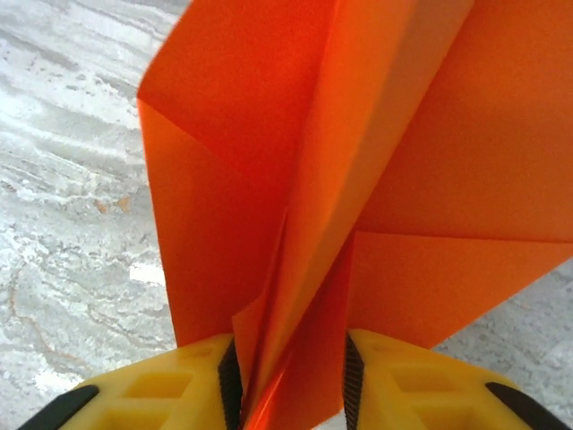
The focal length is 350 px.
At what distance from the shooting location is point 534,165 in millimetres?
79

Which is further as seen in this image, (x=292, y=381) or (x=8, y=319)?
(x=8, y=319)

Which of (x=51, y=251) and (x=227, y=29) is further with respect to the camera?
(x=51, y=251)

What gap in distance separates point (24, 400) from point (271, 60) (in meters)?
0.14

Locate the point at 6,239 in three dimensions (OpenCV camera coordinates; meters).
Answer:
(-0.091, 0.008, 0.112)

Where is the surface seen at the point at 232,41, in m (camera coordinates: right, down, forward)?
(-0.012, -0.039, 0.078)

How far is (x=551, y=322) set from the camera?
0.09 m

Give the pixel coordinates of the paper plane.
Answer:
[358, 178]

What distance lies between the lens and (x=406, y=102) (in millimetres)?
75

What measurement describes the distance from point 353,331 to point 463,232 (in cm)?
3.6

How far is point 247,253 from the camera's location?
0.282 feet

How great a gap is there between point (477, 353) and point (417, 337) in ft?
0.07

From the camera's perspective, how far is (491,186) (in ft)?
0.27

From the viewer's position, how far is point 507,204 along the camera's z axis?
0.08 meters

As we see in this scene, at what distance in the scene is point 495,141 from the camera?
79 mm

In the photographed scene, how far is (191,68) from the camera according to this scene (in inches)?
3.11

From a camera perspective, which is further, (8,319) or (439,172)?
(8,319)

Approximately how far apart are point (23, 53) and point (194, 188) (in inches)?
2.67
